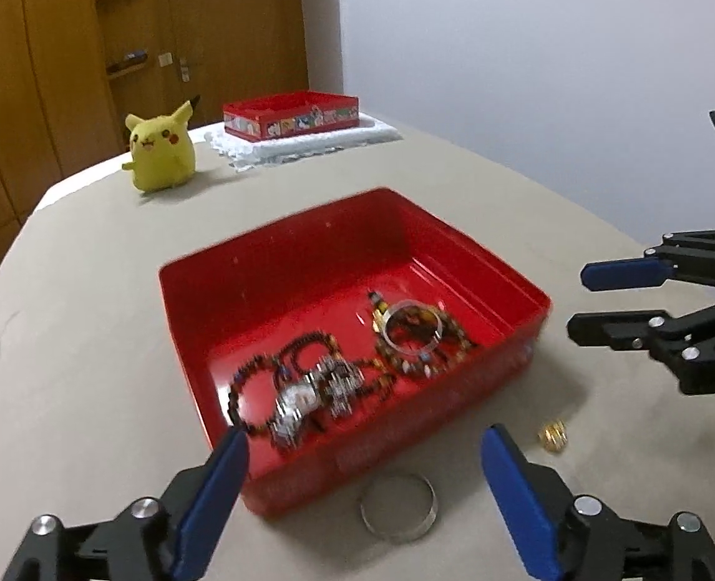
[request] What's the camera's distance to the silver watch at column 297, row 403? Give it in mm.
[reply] Somewhere near 257 millimeters.
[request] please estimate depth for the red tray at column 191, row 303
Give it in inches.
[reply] Its depth is about 13.4 inches.
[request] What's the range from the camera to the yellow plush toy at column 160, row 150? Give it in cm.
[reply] It's roughly 57.6 centimeters from the lens.
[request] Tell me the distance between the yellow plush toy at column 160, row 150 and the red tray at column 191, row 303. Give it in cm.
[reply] 40.0 centimeters or so.
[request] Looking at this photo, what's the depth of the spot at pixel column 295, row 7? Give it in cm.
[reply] It's about 219.1 centimeters away.
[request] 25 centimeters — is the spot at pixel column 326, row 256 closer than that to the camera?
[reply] Nope
